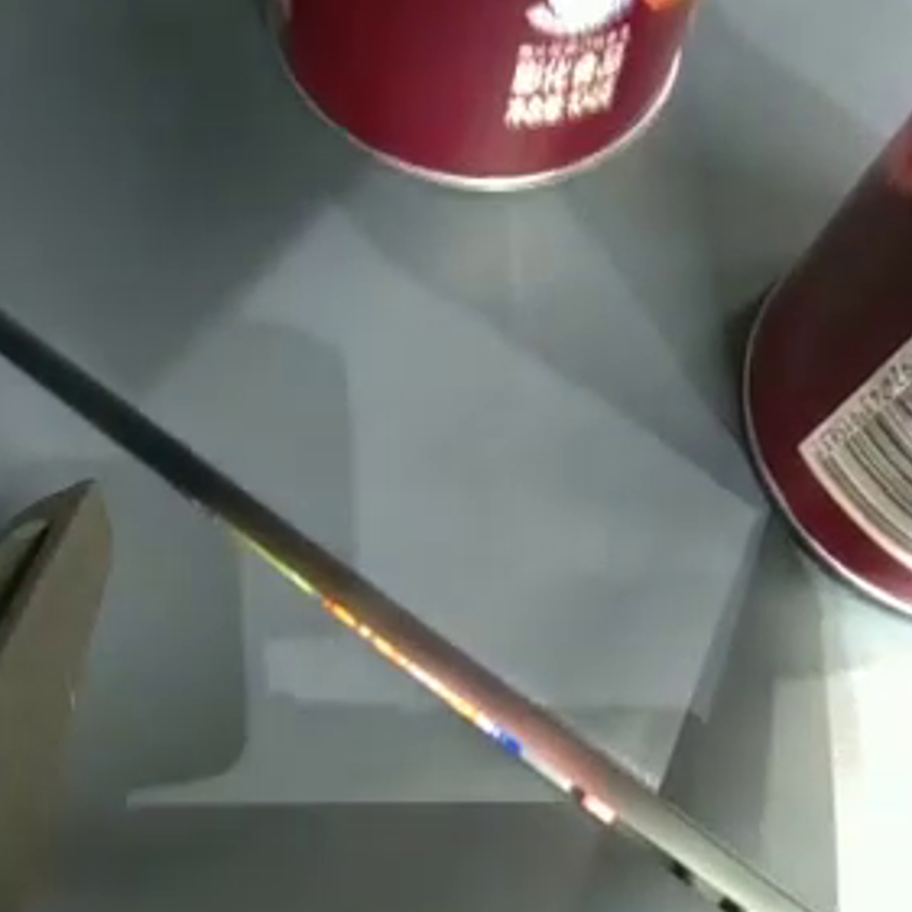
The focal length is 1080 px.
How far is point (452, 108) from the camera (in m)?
0.158
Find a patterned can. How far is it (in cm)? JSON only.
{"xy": [491, 73], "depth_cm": 15.0}
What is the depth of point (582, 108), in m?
0.160
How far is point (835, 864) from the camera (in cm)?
14.6
